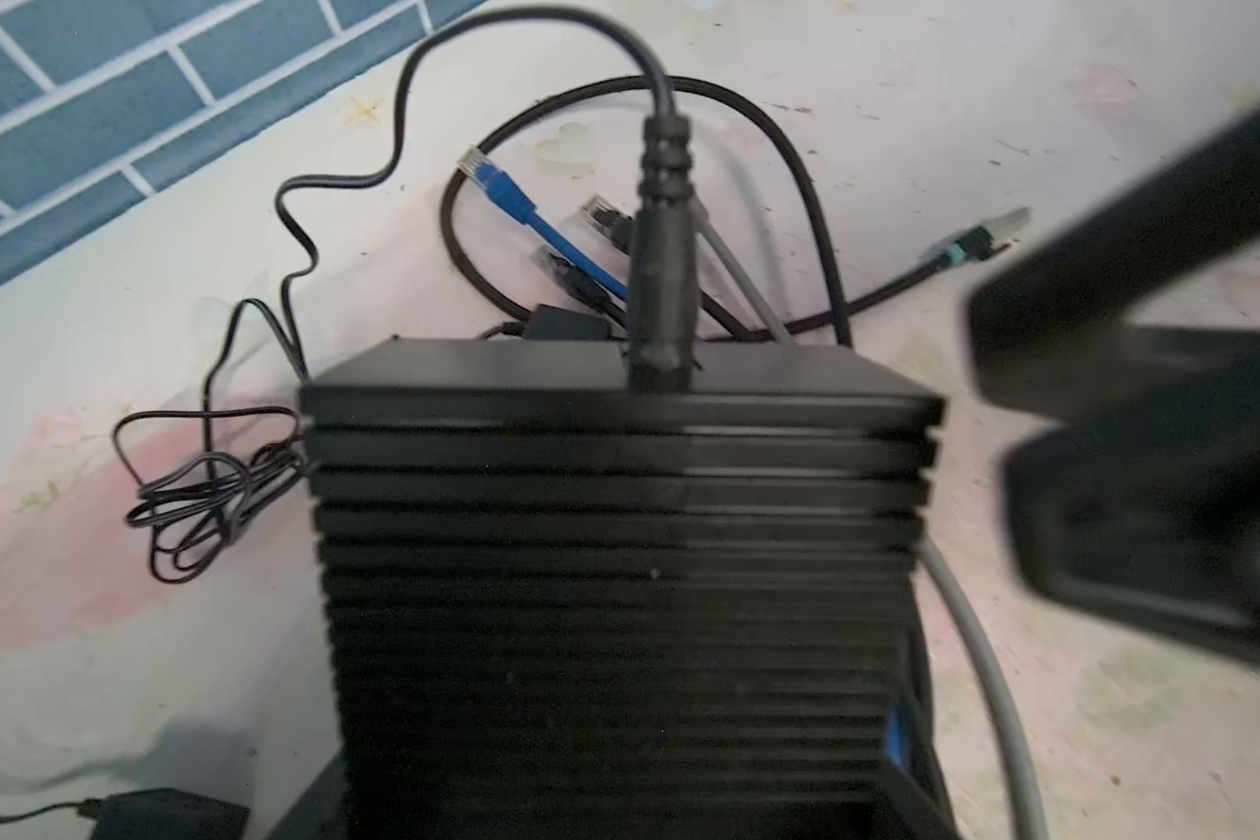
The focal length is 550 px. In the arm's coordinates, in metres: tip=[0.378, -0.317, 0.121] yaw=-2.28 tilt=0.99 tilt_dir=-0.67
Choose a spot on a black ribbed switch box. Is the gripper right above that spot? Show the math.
Black ribbed switch box: pixel (615, 574)
Spot straight below the gripper: (597, 721)
Offset right in the image ≈ 0.005 m
Offset up in the image ≈ 0.011 m
Image right, in the arm's axes = (cos(yaw), sin(yaw)) = (cos(-2.28), sin(-2.28)) = (-0.651, -0.759)
Image up, in the arm's axes = (-sin(yaw), cos(yaw)) = (0.759, -0.651)
Move = offset right × image right + offset up × image up = 0.005 × (-0.651, -0.759) + 0.011 × (0.759, -0.651) = (0.005, -0.011) m
Target = tip + move = (0.378, -0.317) + (0.005, -0.011) = (0.383, -0.328) m
Length of the move = √(0.005² + (-0.011)²) = 0.012 m
Lined up (within 0.02 m)? 0.012 < 0.02, so yes
